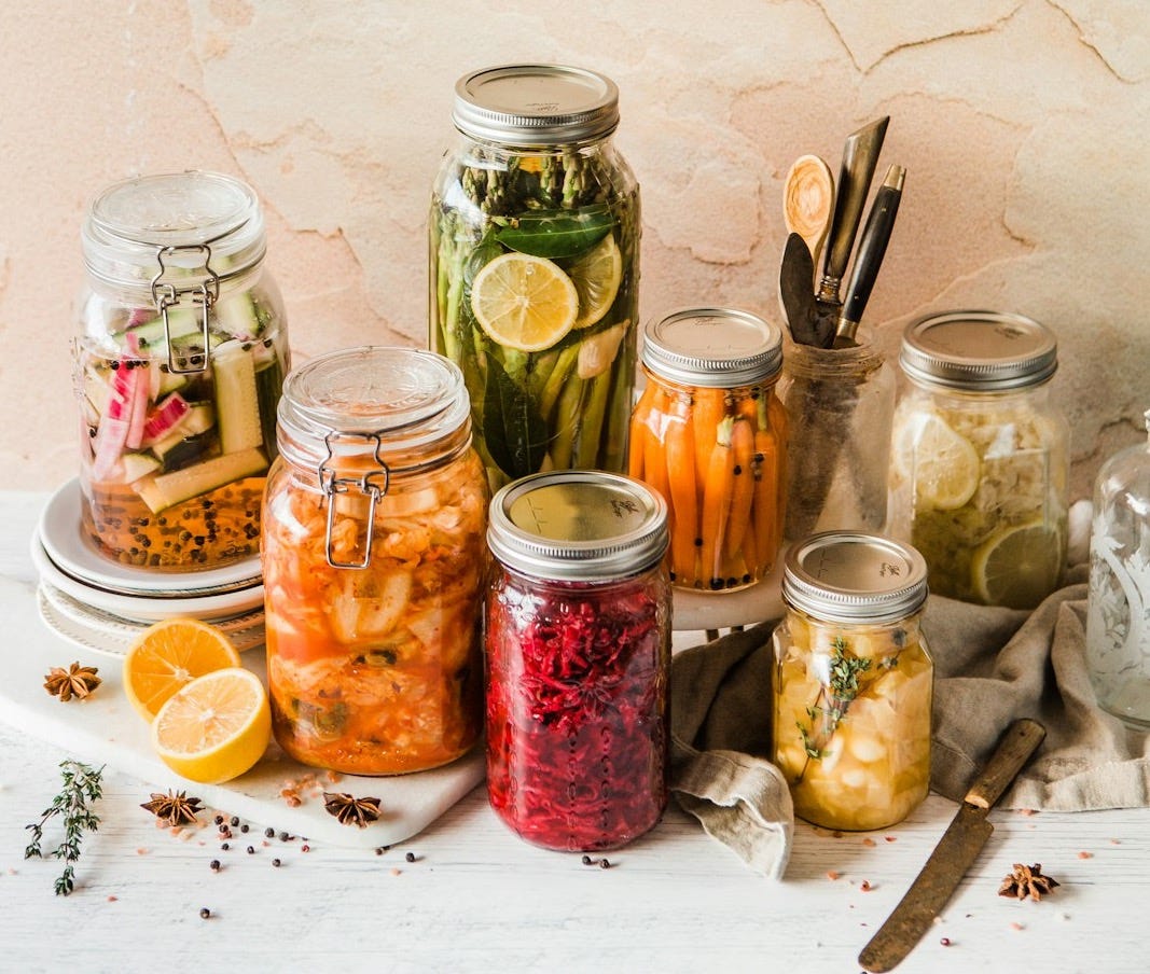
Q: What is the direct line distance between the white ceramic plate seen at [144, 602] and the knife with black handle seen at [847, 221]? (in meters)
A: Going straight from the white ceramic plate seen at [144, 602] to the knife with black handle seen at [847, 221] covers 0.44 metres.
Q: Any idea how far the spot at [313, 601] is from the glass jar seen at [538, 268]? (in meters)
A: A straight line from the spot at [313, 601] to the glass jar seen at [538, 268] would be 0.21 metres long.
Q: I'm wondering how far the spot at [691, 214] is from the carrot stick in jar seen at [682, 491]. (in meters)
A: A straight line from the carrot stick in jar seen at [682, 491] to the spot at [691, 214] would be 0.21 metres long.
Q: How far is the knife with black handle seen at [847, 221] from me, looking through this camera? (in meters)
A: Measured from the camera, the knife with black handle seen at [847, 221] is 1.28 metres away.
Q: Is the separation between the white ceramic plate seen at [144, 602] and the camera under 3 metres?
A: Yes.
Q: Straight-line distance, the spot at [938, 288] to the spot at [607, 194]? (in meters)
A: The 3D distance between the spot at [938, 288] and the spot at [607, 194] comes to 0.25 metres.
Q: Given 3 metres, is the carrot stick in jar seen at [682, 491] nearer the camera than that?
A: Yes.
